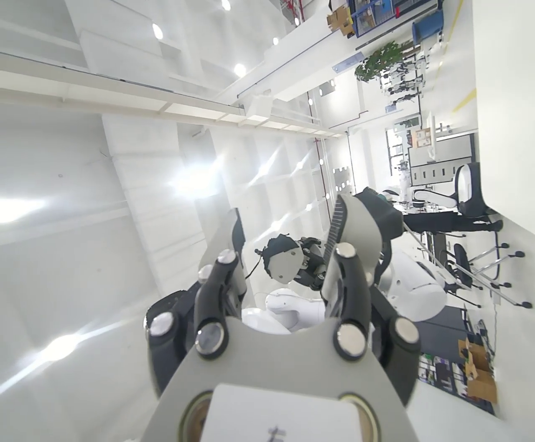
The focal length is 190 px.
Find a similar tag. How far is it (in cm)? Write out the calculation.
Pixel: (284, 412)
Edges: (208, 413), (359, 413)
Size in the image = 359 - 208 = 151 px
Real size: about 3.9 cm
Distance = focal length * real size / size in the image = 190 * 3.9 / 151 = 4.9 cm
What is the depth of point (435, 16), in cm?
329.9
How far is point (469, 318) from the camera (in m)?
3.373
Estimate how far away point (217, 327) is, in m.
0.061
